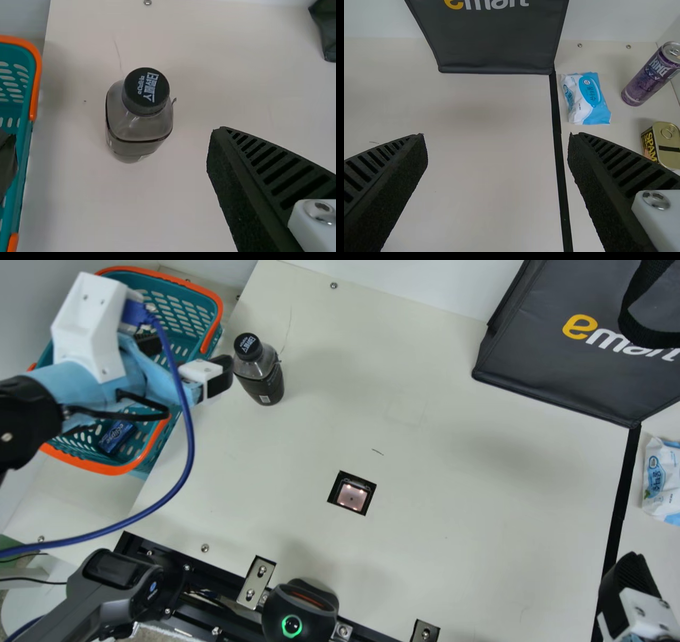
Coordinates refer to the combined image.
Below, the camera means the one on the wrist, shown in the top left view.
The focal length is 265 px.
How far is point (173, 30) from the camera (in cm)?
45.8
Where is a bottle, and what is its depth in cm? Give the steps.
Position in the image: (139, 119)
Edges: (104, 113), (173, 113)
Span in the image = 173 - 104 = 69 px
True span ~ 6.5 cm
Distance = focal length * true span / span in the image = 265 * 6.5 / 69 = 25.0 cm
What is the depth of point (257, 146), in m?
0.095
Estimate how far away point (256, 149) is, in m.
0.095
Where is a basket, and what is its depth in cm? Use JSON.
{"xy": [22, 157], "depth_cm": 30.1}
